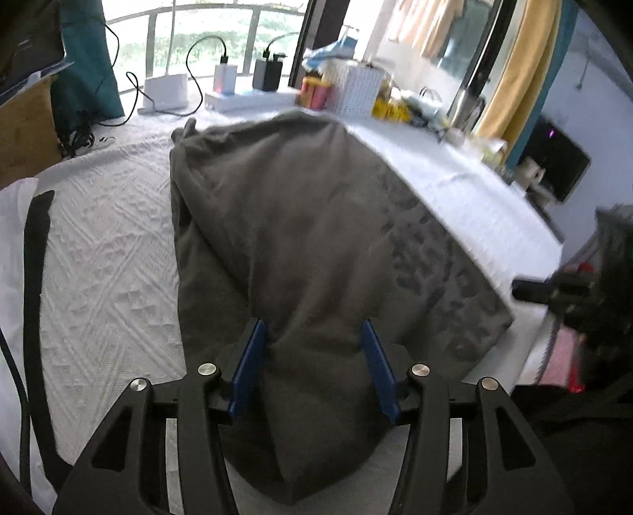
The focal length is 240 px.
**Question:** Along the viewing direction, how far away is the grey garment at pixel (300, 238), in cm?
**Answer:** Approximately 16.5 cm

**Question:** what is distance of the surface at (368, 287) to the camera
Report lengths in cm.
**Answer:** Approximately 14.7 cm

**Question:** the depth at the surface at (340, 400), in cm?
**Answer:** Approximately 10.3 cm

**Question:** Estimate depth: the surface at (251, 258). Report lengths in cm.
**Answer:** Approximately 14.0 cm

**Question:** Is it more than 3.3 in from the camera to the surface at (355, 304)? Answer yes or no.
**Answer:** Yes

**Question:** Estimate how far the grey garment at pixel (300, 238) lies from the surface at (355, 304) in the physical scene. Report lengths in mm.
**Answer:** Approximately 58 mm

